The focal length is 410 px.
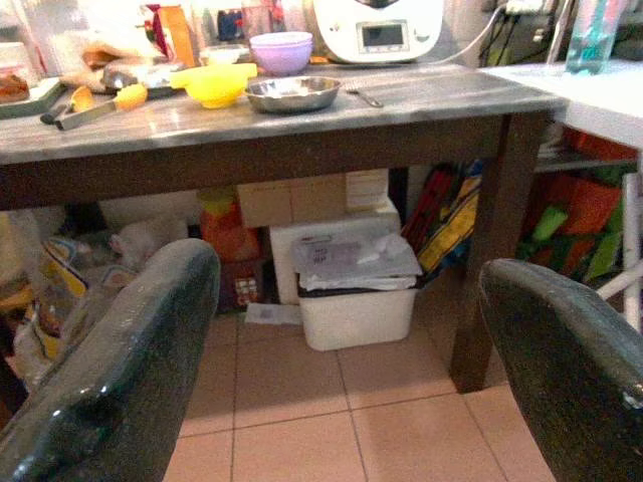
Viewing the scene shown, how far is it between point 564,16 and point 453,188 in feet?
1.55

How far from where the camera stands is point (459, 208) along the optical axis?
3.365 ft

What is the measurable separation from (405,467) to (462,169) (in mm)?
787

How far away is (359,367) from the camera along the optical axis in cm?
108.1

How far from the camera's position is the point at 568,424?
0.227 ft

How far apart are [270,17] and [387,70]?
0.33 meters

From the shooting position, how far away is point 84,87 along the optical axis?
0.73 m

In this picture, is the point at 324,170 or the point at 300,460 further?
the point at 300,460

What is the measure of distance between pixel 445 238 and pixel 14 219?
114.2cm

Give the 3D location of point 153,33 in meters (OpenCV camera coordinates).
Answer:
(-0.388, -0.463, 0.915)

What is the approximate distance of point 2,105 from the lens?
701mm

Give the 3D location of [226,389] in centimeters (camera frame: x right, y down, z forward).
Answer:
(-25.5, 38.6, 104.8)

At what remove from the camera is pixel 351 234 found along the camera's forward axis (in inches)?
45.68

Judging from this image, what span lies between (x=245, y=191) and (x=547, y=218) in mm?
820

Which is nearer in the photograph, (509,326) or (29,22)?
(509,326)

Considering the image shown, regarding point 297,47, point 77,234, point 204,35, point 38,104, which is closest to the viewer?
point 38,104

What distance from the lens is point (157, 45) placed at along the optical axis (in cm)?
90.4

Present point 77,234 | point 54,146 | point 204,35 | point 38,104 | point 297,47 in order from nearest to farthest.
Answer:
1. point 54,146
2. point 38,104
3. point 297,47
4. point 204,35
5. point 77,234

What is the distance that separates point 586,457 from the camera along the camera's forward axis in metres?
0.07

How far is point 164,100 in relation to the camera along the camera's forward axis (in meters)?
0.76

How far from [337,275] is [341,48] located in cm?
52.6

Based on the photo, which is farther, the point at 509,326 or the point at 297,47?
the point at 297,47

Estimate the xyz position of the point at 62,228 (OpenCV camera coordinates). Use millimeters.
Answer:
(-766, -31, 1183)
